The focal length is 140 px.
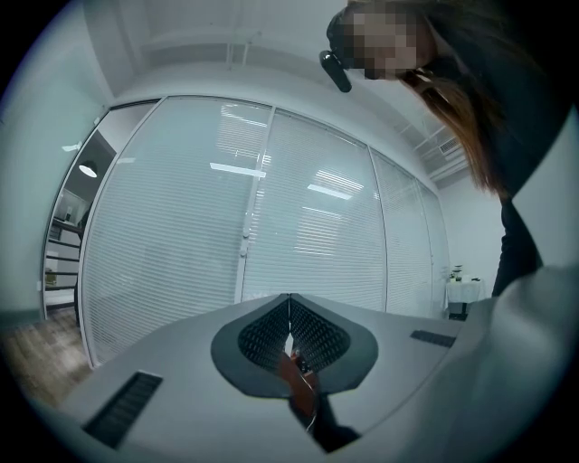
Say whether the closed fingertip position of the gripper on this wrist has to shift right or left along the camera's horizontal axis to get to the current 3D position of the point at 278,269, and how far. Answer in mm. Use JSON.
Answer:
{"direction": "left", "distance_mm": 70}

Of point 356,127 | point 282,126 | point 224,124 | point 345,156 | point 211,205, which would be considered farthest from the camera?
point 356,127

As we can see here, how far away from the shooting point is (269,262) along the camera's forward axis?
0.73 m

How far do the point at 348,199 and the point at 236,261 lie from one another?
0.90m

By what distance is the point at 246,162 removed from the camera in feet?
2.68

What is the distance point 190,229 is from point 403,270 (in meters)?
1.68

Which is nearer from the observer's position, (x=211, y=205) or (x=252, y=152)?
(x=211, y=205)

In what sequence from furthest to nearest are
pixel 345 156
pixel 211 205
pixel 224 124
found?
pixel 345 156 → pixel 224 124 → pixel 211 205

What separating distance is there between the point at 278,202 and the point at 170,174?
0.71 meters

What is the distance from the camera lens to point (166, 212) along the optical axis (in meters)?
0.61

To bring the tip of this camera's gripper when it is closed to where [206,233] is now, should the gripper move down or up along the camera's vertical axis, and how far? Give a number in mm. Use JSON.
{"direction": "up", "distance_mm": 33}

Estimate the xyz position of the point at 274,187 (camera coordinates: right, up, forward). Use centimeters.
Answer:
(-9.4, 26.8, 83.5)

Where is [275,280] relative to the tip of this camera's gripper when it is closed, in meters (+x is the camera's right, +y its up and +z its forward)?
(-0.084, -0.225, 0.605)

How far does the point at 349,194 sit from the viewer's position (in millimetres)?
1009

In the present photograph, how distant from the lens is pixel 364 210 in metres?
1.02

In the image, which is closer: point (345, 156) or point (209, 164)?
point (209, 164)

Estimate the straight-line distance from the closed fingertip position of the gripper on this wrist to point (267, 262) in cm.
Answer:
64.0

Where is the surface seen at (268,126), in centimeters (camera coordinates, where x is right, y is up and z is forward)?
(-17.1, 84.1, 94.0)

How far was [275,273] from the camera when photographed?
2.377 ft

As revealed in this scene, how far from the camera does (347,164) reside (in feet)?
3.60

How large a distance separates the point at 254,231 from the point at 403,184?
185.4 cm

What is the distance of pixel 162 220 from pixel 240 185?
1.616 feet

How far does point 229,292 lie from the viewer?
0.63 meters

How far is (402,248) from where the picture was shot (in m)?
1.08

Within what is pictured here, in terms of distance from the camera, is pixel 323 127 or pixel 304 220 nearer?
pixel 304 220

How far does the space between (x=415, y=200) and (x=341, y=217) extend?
4.607 ft

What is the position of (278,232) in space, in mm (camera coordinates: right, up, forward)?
(-65, -17, 778)
